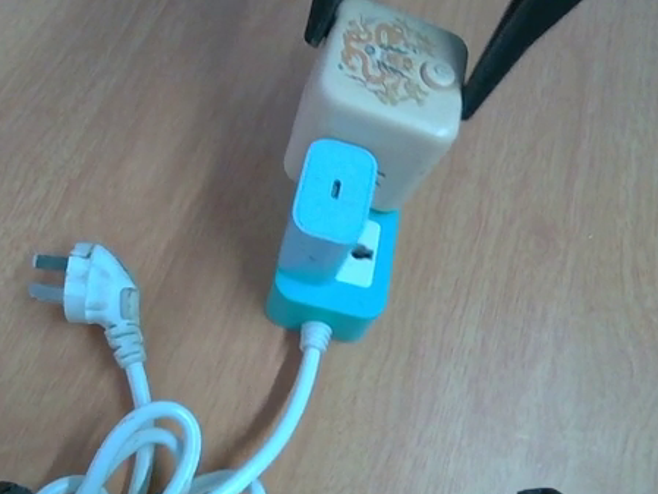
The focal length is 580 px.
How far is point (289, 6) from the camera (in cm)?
34.6
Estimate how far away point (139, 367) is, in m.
0.24
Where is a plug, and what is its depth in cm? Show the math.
Location: (381, 93)
Opposite edges: (308, 81), (456, 135)
Size in pixels = √((456 - 308)² + (135 - 81)²) = 158 px
Actual size ≈ 5.8 cm
Depth = focal length × actual size / size in pixels = 580 × 5.8 / 158 = 21.3 cm
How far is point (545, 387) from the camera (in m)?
0.27
